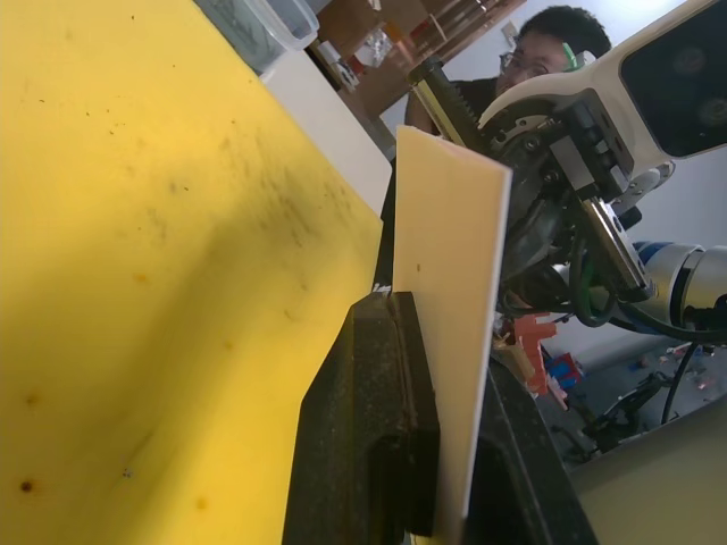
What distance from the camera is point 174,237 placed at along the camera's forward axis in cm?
20.9

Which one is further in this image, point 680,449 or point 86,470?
point 680,449

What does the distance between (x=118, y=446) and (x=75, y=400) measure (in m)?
0.020

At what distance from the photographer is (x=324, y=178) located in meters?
0.389

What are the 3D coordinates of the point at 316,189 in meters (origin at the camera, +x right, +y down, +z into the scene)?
(-0.041, -0.069, 0.365)

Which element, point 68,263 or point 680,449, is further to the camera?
point 680,449

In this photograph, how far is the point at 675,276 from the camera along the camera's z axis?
0.299 metres

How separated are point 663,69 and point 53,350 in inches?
8.48

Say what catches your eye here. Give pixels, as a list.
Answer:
- person [544,44]

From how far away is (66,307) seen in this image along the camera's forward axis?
151 millimetres

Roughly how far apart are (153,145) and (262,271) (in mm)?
86

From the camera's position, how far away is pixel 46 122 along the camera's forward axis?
18.1 centimetres

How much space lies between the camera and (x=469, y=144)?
17.6cm

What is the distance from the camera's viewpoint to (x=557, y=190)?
0.159m

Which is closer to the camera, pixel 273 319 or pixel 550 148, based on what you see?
pixel 550 148

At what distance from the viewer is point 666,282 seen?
0.302 metres

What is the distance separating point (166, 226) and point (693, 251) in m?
0.329

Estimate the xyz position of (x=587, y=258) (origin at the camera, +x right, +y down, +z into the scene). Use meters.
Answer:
(0.087, -0.006, 0.176)
